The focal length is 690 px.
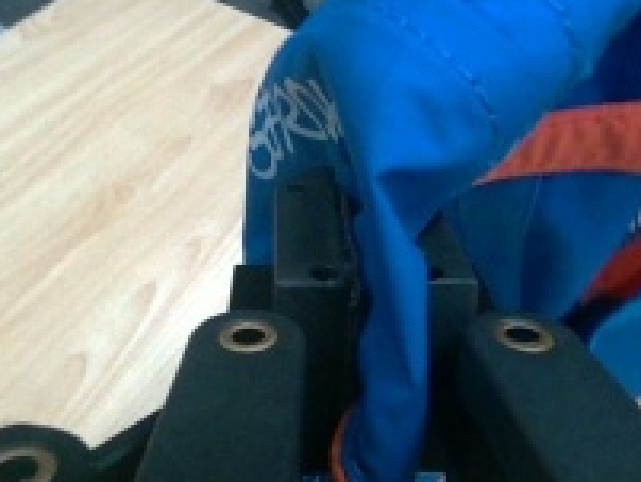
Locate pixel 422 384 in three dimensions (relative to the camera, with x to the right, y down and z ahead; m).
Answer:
(0.011, 0.016, 0.077)

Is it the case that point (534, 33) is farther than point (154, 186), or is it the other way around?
point (154, 186)

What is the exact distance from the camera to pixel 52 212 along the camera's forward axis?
15.15 inches

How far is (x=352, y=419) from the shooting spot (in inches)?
3.23

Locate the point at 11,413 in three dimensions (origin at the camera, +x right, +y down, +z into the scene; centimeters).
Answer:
(-14.0, 7.8, 30.9)

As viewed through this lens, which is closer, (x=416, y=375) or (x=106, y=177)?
(x=416, y=375)

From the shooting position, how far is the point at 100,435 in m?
0.303

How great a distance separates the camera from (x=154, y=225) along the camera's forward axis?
37.9 cm

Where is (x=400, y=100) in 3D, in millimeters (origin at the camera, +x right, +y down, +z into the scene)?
(10, -19, 92)

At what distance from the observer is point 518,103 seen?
0.304 feet

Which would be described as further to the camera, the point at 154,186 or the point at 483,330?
the point at 154,186

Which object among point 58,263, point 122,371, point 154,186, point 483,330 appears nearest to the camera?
point 483,330

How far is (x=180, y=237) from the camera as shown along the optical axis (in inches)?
14.73

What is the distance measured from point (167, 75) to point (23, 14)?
1.301 m

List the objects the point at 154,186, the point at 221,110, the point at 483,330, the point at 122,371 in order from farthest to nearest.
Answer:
the point at 221,110, the point at 154,186, the point at 122,371, the point at 483,330

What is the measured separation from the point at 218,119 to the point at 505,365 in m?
0.386

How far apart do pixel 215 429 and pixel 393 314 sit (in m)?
0.025

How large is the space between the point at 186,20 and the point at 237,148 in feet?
0.484

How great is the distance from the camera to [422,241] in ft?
0.284

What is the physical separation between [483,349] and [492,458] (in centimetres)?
1.1

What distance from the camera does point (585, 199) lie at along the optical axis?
142 mm

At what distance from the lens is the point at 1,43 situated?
0.486 meters
